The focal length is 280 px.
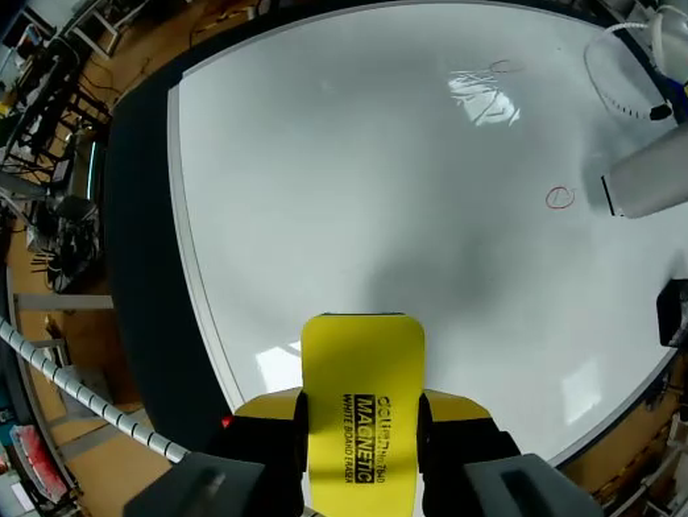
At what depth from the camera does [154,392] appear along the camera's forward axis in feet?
0.71

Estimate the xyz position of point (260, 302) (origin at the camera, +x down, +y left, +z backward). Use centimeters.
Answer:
(3.5, 6.7, -21.3)

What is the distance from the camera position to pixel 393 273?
0.676 ft

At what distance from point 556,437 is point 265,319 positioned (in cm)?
30.3

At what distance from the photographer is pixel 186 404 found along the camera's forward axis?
0.693ft

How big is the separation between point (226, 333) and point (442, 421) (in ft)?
0.62

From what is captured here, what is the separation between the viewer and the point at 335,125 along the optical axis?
0.741ft

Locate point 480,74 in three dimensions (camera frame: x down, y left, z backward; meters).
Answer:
(-0.198, -0.139, -0.221)

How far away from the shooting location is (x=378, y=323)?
0.320ft

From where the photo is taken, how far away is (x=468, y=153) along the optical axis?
0.21 metres

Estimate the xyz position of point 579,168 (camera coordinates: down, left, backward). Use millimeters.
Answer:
(-99, -241, -200)

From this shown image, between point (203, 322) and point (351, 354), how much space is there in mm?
174

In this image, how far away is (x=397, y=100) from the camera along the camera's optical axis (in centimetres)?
22.4

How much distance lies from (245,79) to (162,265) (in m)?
0.21

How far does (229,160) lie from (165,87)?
19.6cm

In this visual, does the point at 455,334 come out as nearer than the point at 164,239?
Yes

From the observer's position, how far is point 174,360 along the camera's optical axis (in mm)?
217

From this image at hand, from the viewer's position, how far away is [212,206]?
228mm

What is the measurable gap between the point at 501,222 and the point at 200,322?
27.0cm

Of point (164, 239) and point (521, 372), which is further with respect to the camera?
point (164, 239)

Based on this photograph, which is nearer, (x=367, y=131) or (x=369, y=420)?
(x=369, y=420)
